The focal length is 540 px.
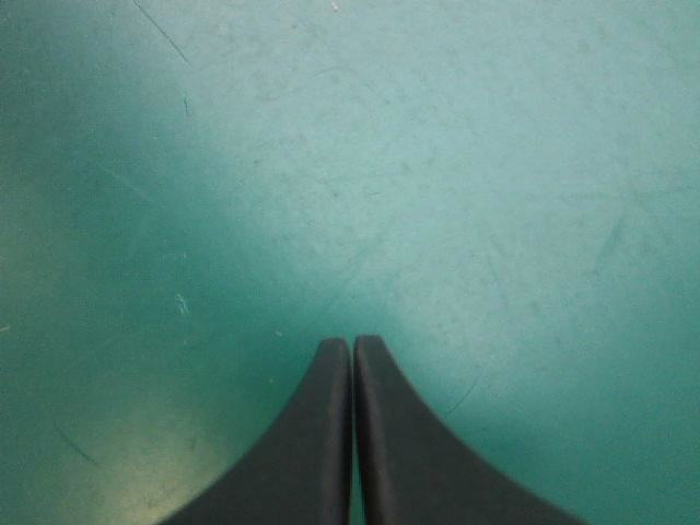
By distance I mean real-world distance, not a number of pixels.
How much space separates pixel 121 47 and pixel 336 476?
16.6cm

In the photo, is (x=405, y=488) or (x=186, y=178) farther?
(x=186, y=178)

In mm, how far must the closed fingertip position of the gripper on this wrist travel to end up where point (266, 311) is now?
59

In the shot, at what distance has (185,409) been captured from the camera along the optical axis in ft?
0.55

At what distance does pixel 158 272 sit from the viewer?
0.565 ft

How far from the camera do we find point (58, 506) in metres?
0.16

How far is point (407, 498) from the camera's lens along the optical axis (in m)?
0.06

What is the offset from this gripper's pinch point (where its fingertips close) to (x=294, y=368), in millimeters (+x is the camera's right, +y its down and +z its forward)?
(-18, 10, 50)

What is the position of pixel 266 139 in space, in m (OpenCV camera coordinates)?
(-0.027, -0.033, 0.183)

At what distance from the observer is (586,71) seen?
188 millimetres

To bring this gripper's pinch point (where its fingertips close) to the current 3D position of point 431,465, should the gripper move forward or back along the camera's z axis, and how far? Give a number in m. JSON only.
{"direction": "back", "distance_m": 0.050}

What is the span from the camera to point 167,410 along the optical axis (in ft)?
0.55

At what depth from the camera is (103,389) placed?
166 millimetres

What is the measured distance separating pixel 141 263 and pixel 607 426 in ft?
0.50

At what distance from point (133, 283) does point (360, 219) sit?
75 millimetres

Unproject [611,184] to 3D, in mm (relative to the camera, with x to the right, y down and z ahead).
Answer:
(88, -17, 181)

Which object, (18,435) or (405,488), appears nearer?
(405,488)

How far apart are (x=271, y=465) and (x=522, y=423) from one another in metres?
0.12

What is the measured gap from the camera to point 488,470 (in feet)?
0.23

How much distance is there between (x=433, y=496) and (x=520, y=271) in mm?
124

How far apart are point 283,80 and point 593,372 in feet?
0.45

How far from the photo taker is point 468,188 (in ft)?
0.59

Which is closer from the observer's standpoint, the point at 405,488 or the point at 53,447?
the point at 405,488

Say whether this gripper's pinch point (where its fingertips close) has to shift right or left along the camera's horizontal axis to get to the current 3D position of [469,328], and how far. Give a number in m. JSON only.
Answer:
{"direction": "right", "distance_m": 0.038}

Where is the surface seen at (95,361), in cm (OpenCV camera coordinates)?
(-7.7, 3.9, 16.8)
